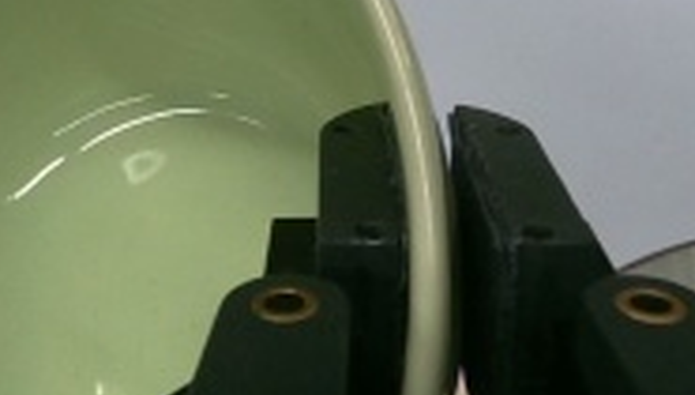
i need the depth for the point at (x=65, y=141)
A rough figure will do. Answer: About 17 cm.
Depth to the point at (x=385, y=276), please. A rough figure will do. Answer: About 7 cm.
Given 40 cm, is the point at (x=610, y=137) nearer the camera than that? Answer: Yes.
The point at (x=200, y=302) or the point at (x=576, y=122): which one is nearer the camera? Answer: The point at (x=200, y=302).
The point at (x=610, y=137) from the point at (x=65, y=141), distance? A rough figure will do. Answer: About 17 cm.
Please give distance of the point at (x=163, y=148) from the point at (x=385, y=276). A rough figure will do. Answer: About 10 cm.
